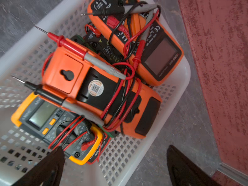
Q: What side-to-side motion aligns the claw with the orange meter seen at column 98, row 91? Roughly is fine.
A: 21 mm left
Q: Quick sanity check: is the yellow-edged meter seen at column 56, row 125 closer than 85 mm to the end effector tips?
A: no
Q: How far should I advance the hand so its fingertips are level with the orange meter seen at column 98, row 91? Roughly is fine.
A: around 62 mm
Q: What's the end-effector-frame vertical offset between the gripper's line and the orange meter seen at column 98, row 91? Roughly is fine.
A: 27 mm up
